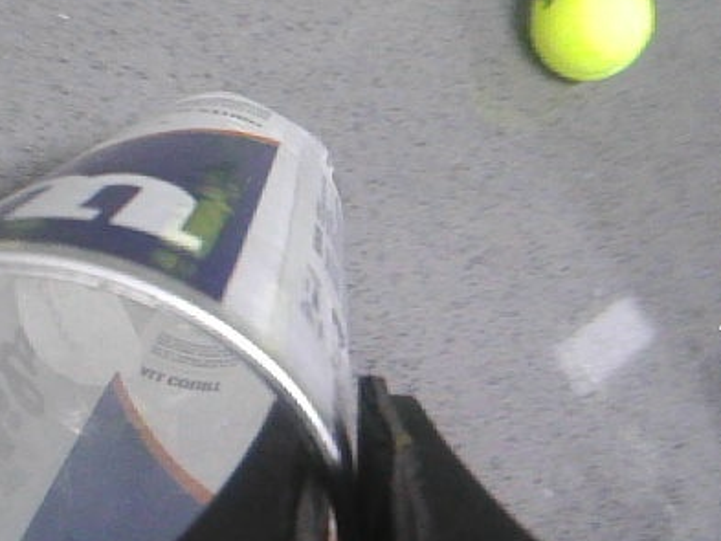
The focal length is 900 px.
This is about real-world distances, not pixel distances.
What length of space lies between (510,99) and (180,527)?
383mm

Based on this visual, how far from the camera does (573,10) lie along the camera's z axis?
19.21 inches

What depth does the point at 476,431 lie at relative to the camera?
417 millimetres

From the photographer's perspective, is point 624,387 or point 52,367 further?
point 624,387

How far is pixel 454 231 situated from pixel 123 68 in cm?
17.6

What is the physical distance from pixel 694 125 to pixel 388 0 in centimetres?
21.8

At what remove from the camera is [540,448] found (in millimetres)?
432

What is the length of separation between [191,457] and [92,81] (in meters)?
0.252

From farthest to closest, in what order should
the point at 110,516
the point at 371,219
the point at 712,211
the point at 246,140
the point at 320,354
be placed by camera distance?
the point at 712,211 → the point at 371,219 → the point at 246,140 → the point at 110,516 → the point at 320,354

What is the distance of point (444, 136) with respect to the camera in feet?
1.531

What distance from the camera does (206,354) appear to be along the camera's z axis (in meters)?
0.187

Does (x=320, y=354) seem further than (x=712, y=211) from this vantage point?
No

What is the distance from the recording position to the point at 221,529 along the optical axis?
3.36 inches

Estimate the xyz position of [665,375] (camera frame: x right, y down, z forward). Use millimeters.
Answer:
(161, 55, 485)

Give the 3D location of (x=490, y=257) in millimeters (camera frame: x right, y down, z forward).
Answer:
(66, -7, 455)

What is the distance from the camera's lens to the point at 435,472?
0.322 feet

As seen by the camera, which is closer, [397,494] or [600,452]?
[397,494]

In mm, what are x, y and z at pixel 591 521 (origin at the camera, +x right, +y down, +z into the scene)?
(109, 118, 431)

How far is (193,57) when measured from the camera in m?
0.411

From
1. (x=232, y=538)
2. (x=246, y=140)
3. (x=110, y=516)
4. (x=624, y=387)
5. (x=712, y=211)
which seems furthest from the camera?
(x=712, y=211)

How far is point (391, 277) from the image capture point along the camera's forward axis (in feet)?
1.387

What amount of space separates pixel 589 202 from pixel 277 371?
1.386 ft
